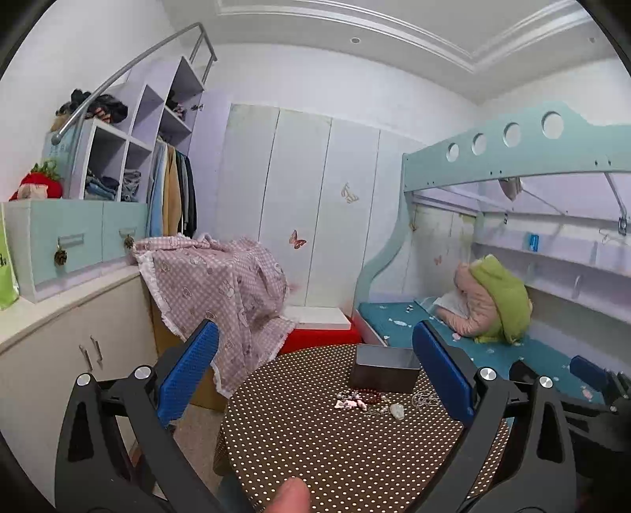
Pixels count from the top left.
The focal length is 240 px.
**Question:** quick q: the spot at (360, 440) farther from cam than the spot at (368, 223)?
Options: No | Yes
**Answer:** No

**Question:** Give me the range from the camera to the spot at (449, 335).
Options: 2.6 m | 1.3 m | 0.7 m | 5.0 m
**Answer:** 1.3 m

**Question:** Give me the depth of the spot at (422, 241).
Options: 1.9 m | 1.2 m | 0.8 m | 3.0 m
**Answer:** 1.9 m

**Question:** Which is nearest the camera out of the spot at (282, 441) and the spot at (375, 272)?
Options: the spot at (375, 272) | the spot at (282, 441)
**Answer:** the spot at (282, 441)

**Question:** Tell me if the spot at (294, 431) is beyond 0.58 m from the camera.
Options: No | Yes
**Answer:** No

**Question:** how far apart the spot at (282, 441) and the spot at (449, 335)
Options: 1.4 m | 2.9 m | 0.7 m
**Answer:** 1.4 m

